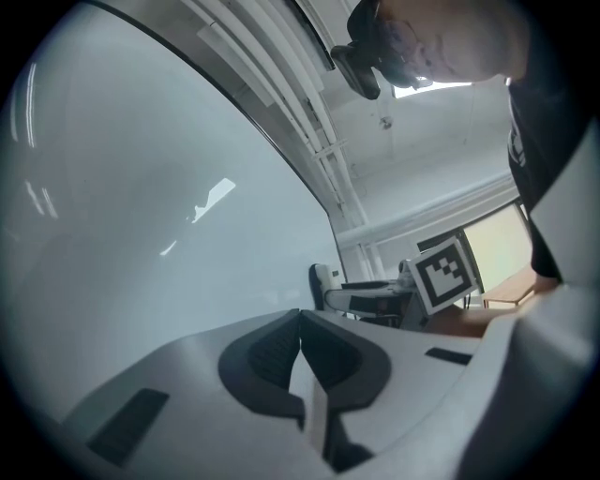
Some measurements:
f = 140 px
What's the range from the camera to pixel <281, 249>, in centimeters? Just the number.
19
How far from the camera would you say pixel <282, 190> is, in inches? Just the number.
10
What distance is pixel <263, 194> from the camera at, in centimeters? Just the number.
19
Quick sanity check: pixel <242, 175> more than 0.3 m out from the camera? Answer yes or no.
no
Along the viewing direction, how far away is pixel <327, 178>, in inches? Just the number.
69
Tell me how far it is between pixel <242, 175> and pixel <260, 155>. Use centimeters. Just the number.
9
